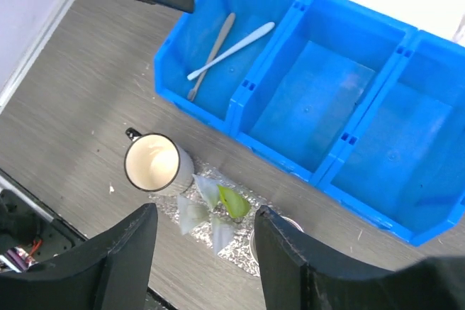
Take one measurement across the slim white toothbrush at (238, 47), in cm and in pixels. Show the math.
True size ≈ 18.0 cm
Edge pixels: (189, 80), (274, 23)
Size in the image = √((274 - 189)² + (80 - 23)²) = 102 px
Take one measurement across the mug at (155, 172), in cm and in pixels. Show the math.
True size ≈ 8.8 cm
Edge pixels: (151, 192), (163, 135)
Size in the image = √((163 - 151)² + (192 - 135)²) = 58 px
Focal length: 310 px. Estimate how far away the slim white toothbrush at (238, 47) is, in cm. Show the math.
Depth = focal length · true size / size in the image = 310 · 18.0 / 102 = 54.7 cm
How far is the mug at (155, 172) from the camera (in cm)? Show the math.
Depth = focal length · true size / size in the image = 310 · 8.8 / 58 = 47.0 cm
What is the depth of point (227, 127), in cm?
47.1
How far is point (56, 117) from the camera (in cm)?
62.0
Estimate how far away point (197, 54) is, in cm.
55.2
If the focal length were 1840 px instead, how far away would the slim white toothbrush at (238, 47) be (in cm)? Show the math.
Depth = focal length · true size / size in the image = 1840 · 18.0 / 102 = 324.7 cm
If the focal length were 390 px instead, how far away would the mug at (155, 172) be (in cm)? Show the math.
Depth = focal length · true size / size in the image = 390 · 8.8 / 58 = 59.2 cm
